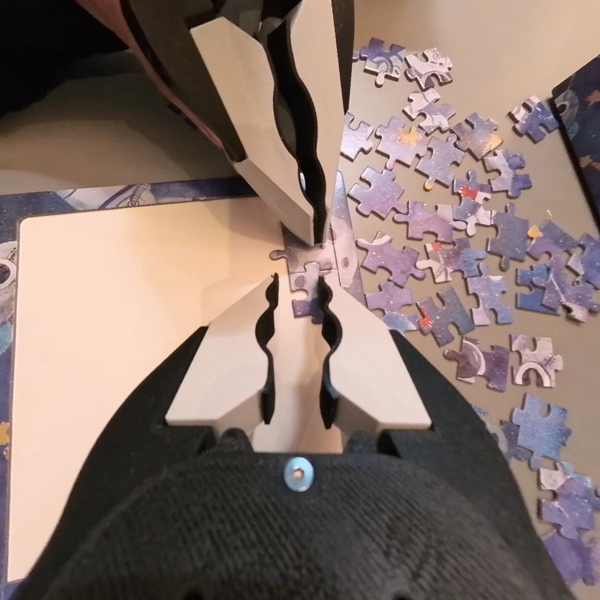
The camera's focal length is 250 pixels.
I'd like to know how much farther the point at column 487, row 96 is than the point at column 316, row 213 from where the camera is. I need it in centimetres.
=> 5.1 centimeters
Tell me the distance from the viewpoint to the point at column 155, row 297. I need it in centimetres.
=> 14.9 centimeters
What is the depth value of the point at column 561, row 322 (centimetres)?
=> 16.7 centimeters
